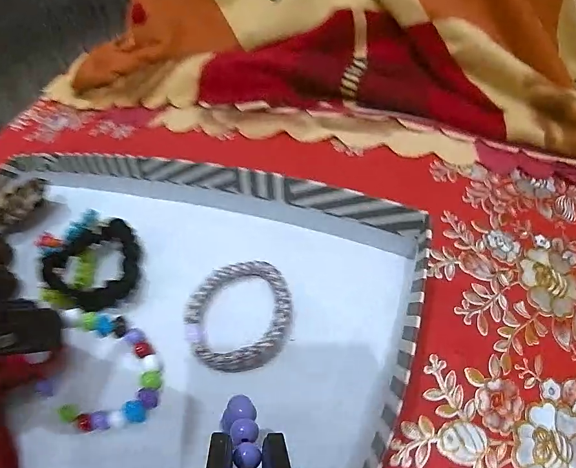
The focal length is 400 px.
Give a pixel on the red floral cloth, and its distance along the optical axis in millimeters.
(x=557, y=403), 162 mm
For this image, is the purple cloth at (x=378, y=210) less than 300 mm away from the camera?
The camera can't see the purple cloth from here.
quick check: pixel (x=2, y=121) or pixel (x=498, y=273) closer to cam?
Pixel (x=498, y=273).
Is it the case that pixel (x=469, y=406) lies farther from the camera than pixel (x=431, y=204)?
No.
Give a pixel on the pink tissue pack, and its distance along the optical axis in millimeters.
I can't answer that: there isn't a pink tissue pack in the photo.
